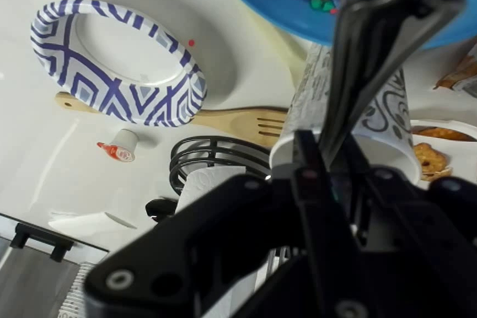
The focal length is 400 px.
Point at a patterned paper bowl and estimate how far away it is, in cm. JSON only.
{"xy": [161, 103], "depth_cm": 39.6}
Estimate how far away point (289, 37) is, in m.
0.311
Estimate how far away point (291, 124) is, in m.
0.240
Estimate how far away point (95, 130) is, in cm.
51.6
